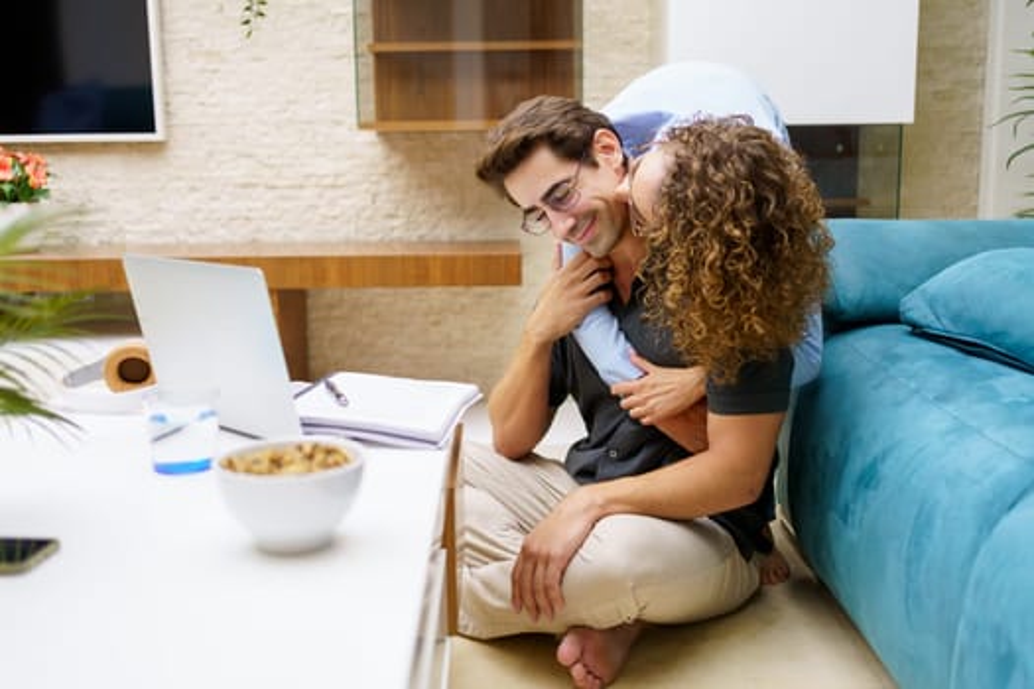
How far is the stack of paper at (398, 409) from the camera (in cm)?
121.9
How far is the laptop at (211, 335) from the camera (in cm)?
108.1
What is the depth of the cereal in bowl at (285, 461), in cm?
85.6
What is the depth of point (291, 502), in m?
0.799
